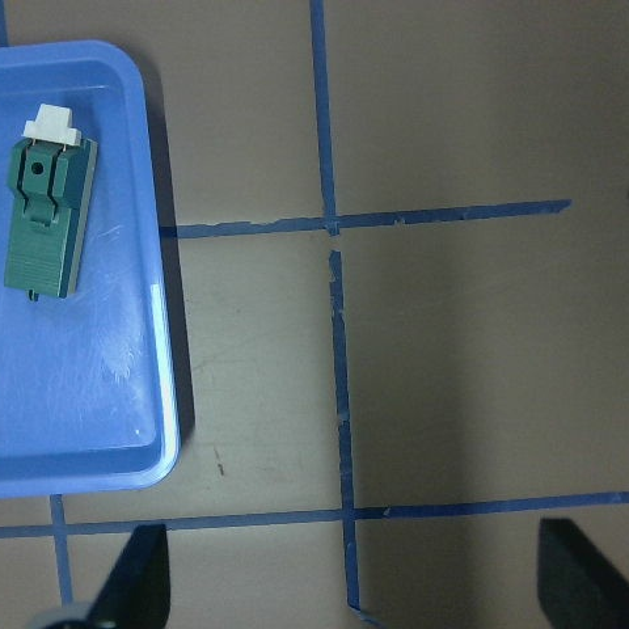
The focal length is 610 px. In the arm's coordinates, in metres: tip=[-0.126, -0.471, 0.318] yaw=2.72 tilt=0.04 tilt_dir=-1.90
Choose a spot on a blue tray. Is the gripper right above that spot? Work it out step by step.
Blue tray: pixel (77, 418)
Spot straight below the gripper: (321, 357)
Gap right in the image ≈ -0.196 m
Gap up in the image ≈ -0.046 m
Image right, in the arm's axes = (cos(yaw), sin(yaw)) = (cos(2.72), sin(2.72)) = (-0.912, 0.409)
Image up, in the arm's axes = (-sin(yaw), cos(yaw)) = (-0.409, -0.912)
Move = gap right × image right + gap up × image up = -0.196 × (-0.912, 0.409) + (-0.046) × (-0.409, -0.912) = (0.198, -0.038) m
New position = tip + move = (-0.126, -0.471) + (0.198, -0.038) = (0.072, -0.509) m
Length of the move = √(0.198² + (-0.038)²) = 0.202 m
Lined up (within 0.02 m)? 0.202 ≥ 0.02, so no
